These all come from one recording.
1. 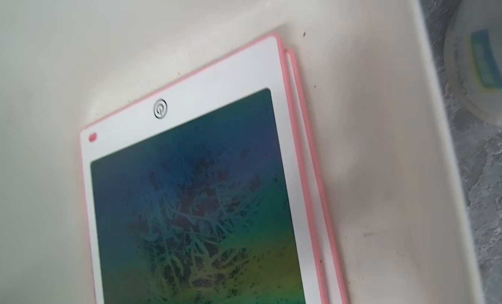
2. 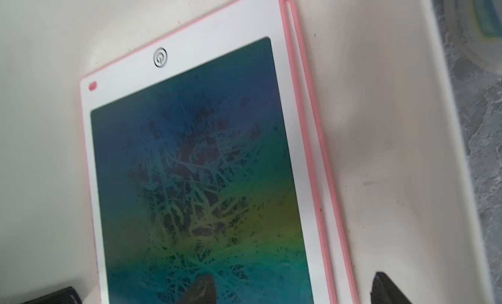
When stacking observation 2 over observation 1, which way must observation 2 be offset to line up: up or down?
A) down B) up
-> A
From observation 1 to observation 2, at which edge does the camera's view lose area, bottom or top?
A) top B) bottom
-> A
